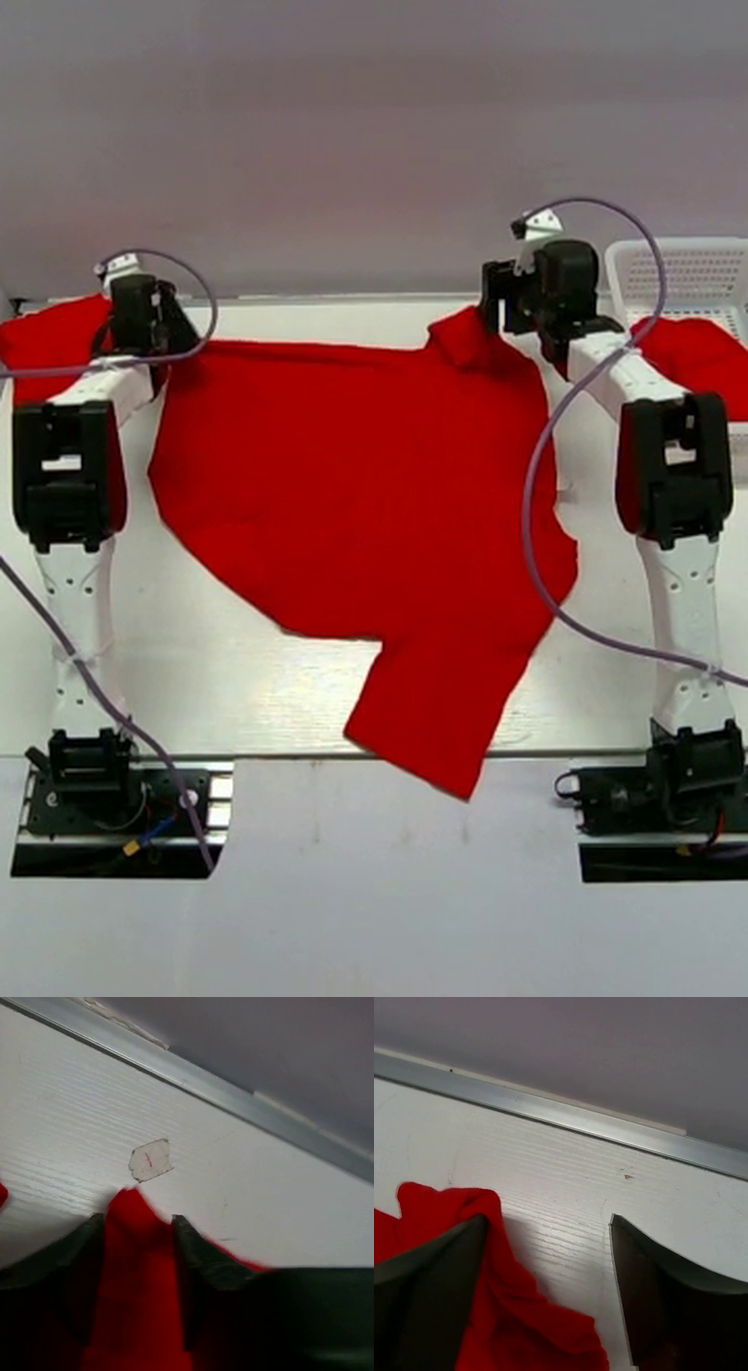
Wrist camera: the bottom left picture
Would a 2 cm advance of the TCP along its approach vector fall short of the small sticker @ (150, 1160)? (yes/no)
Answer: Yes
